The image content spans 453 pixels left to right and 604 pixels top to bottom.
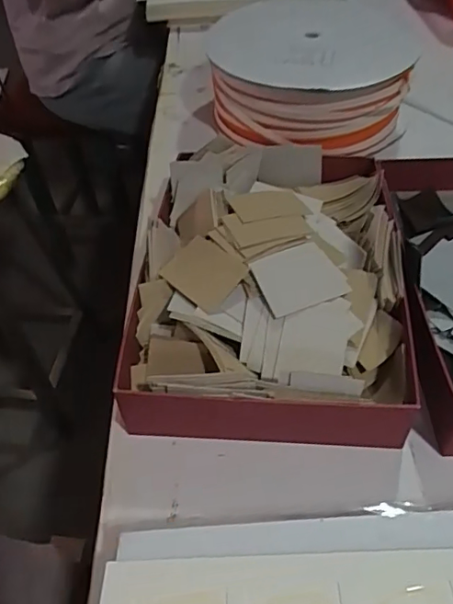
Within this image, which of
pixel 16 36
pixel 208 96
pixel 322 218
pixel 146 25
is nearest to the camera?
pixel 322 218

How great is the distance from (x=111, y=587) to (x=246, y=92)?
489mm

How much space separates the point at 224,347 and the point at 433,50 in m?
0.647

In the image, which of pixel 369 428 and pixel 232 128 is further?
pixel 232 128

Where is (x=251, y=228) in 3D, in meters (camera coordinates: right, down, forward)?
(0.021, -0.061, 0.446)

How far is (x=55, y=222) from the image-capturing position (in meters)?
1.419

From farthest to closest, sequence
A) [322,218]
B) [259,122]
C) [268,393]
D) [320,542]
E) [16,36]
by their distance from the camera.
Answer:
[16,36], [259,122], [322,218], [268,393], [320,542]

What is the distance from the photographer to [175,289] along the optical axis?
439 millimetres

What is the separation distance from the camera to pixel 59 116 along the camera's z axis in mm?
1145

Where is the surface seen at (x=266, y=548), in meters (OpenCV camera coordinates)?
(0.023, 0.139, 0.311)

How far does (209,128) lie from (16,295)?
0.794 metres

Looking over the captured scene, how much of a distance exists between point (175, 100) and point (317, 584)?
0.642 meters

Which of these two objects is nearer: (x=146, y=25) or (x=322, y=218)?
(x=322, y=218)

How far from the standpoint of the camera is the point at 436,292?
445 mm

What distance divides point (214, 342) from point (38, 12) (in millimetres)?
921

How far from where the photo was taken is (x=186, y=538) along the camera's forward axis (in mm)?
318

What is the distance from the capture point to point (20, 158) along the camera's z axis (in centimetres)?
92.0

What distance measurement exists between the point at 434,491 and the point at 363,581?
10.4 centimetres

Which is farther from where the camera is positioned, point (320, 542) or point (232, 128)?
point (232, 128)

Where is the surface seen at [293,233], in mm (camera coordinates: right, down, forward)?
(56, -56, 441)

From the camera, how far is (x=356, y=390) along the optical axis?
1.190 ft

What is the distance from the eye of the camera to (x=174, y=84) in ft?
2.576

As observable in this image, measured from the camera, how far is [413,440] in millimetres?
392
